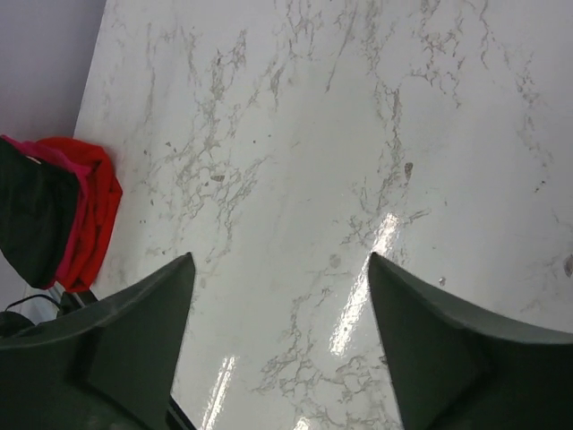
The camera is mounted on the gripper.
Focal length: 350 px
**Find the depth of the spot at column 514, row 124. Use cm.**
25.1 centimeters or so.

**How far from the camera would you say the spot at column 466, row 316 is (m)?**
Looks like 0.084 meters.

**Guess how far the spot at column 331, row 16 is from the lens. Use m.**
The camera is 0.354 meters from the spot at column 331, row 16.

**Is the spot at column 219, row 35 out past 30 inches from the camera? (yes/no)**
no

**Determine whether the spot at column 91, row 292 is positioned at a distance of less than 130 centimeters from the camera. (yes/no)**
yes

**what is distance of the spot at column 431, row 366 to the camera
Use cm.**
Close to 8.7 centimeters.

